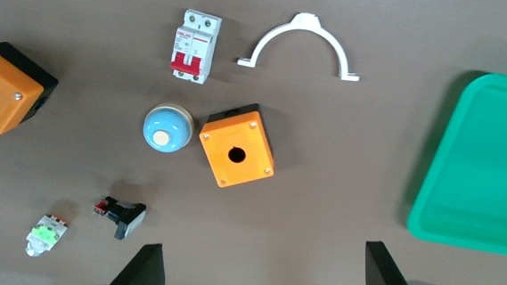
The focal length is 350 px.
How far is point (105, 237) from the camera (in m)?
0.54
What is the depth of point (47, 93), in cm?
44.1
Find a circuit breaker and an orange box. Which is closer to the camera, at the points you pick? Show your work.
Circuit breaker: at (197, 35), depth ≈ 36.5 cm
Orange box: at (234, 140), depth ≈ 41.2 cm
Compare the depths: 36.5 < 41.2
Closer: circuit breaker
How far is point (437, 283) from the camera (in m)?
0.59
